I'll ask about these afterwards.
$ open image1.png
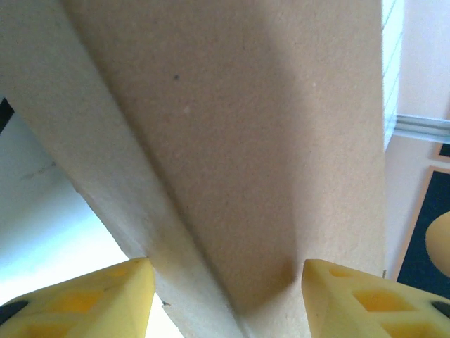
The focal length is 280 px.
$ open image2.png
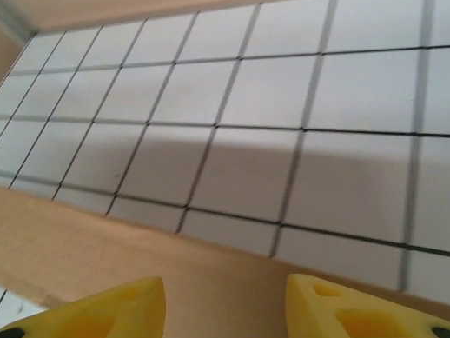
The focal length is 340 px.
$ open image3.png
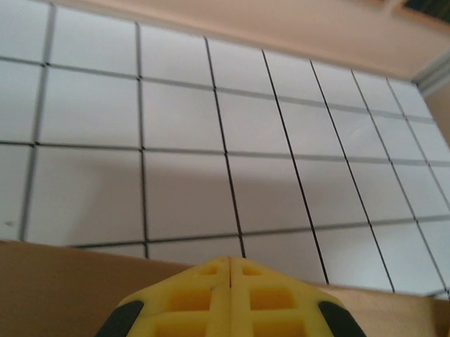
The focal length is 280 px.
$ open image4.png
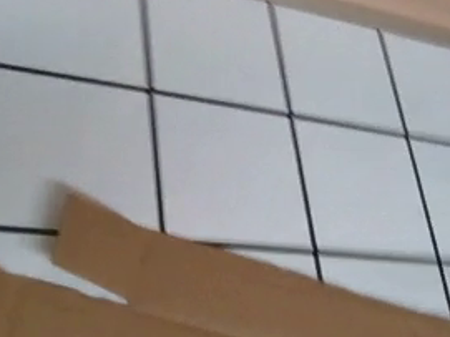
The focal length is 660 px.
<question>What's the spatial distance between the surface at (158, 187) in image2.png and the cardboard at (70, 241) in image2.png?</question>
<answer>About 0.206 m apart.</answer>
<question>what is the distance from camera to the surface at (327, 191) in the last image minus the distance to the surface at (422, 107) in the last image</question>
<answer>Close to -0.085 m.</answer>
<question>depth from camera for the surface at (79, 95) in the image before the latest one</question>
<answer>Maybe 0.303 m.</answer>
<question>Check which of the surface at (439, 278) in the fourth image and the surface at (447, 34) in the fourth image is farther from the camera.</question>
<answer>The surface at (447, 34) in the fourth image is more distant.</answer>
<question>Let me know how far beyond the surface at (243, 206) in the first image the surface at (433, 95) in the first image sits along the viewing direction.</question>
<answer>Close to 0.545 m.</answer>
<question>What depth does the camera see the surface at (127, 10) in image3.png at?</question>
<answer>0.387 m from the camera.</answer>
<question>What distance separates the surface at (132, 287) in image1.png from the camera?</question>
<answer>0.074 m or so.</answer>
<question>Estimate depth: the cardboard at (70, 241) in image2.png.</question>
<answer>I'd estimate 0.174 m.</answer>
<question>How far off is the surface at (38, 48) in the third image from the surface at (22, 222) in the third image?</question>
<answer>It comes to 0.198 m.</answer>
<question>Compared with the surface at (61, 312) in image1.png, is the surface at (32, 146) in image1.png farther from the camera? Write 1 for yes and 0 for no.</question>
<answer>1</answer>
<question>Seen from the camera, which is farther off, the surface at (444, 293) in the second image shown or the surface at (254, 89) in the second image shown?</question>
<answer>The surface at (254, 89) in the second image shown sits farther back.</answer>
